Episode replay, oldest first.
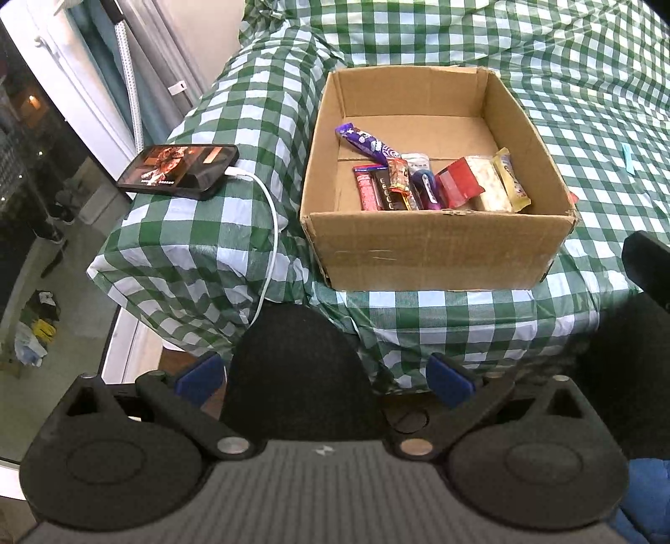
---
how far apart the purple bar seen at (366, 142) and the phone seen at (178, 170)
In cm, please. About 26.8cm.
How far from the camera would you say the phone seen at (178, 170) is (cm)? About 30.2cm.
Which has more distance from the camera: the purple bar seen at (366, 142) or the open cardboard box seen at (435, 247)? The purple bar.
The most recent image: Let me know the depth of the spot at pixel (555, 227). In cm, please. About 23.7cm.
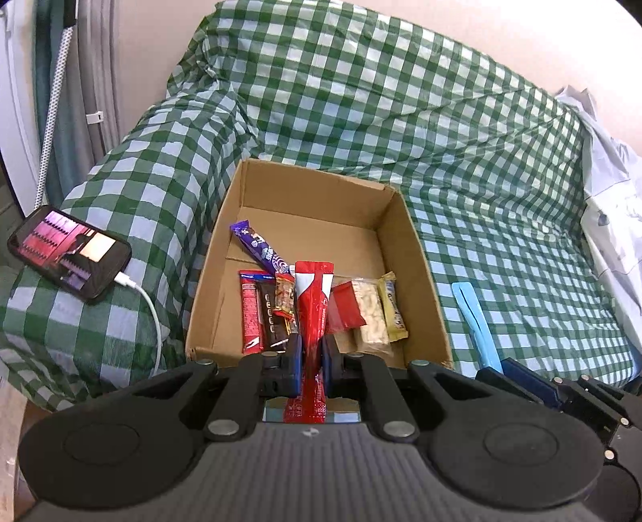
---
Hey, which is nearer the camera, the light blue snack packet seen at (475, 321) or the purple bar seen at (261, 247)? The purple bar.
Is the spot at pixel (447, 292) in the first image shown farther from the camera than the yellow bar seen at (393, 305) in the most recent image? No.
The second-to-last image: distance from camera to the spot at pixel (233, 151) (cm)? About 30.6cm.
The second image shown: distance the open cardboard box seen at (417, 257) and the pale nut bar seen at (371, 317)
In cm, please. About 10.9cm.
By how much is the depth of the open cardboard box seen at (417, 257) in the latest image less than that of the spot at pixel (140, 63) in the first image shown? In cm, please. 15.6cm.
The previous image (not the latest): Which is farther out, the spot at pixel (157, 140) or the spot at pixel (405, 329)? The spot at pixel (157, 140).
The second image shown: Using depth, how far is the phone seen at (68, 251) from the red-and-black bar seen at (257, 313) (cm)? About 24.7cm.
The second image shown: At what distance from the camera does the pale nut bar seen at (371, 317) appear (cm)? About 40.1cm.
